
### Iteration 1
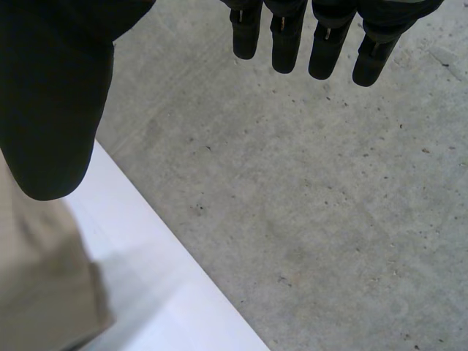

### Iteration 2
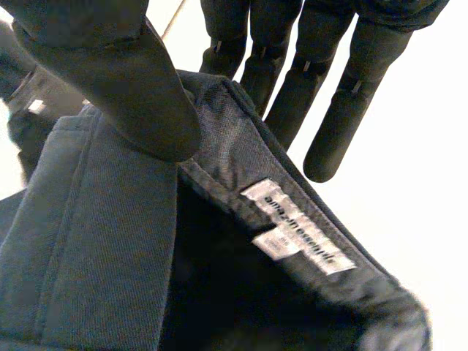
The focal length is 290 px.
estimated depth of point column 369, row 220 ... 62.9 centimeters
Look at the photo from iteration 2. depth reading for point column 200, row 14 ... 84.3 centimeters
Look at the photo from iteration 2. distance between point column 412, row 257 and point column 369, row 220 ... 10.8 centimeters
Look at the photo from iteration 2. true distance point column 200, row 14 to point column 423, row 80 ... 61.3 centimeters
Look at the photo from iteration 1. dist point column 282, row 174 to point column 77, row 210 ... 33.9 centimeters
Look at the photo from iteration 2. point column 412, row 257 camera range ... 59.1 centimeters
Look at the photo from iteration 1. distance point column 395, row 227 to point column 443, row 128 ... 18.5 centimeters
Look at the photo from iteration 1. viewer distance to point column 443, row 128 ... 48.2 centimeters
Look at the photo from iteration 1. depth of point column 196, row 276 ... 52.0 centimeters
